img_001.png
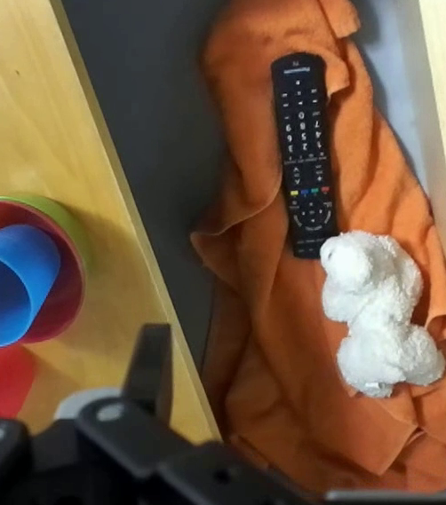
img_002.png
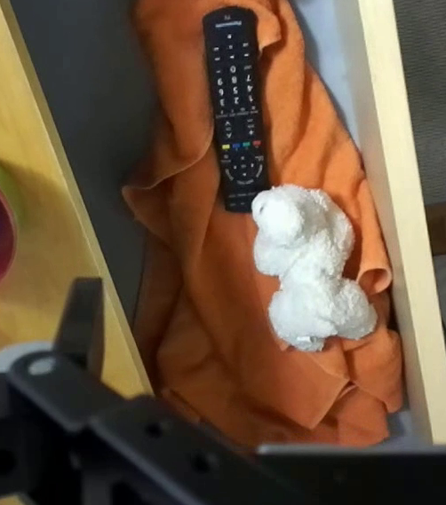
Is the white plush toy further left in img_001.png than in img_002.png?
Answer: no
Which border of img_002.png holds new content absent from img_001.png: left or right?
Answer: right
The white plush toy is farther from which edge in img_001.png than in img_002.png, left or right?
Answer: left
